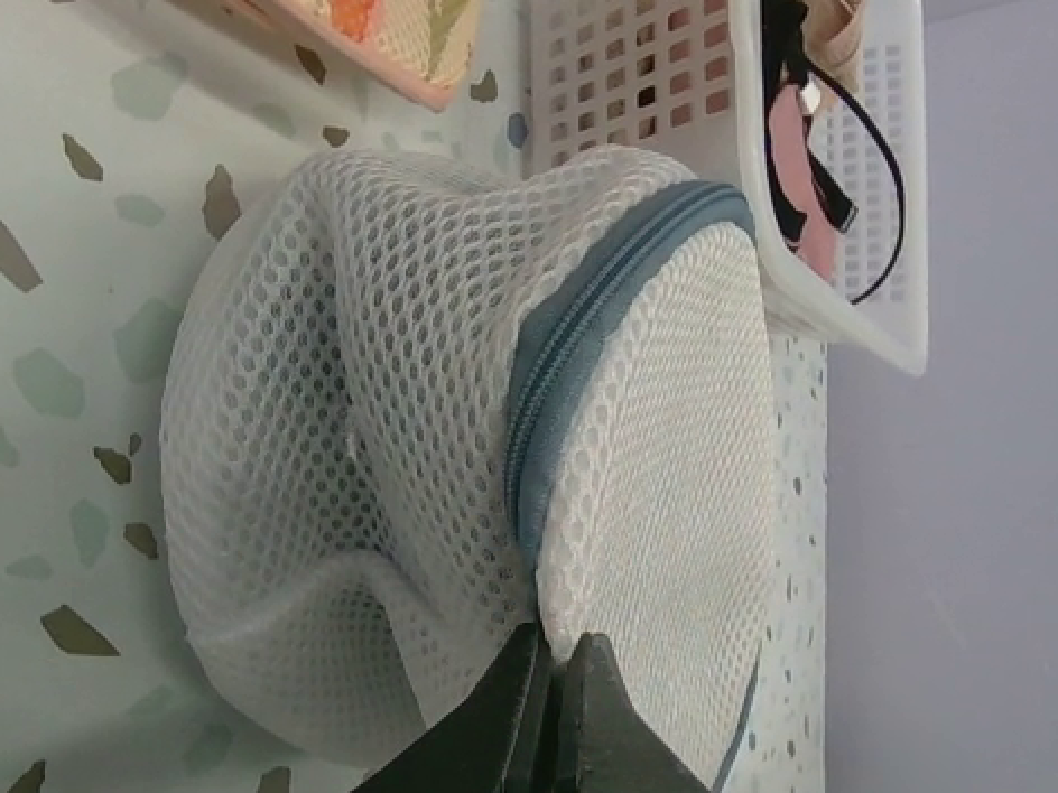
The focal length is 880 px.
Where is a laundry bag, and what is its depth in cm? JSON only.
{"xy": [469, 408], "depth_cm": 14.2}
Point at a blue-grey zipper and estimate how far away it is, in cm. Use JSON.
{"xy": [693, 204], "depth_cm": 16.3}
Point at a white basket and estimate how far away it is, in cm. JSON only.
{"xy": [644, 43], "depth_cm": 29.5}
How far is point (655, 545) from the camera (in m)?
0.17
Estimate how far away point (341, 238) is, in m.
0.16
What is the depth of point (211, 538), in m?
0.17
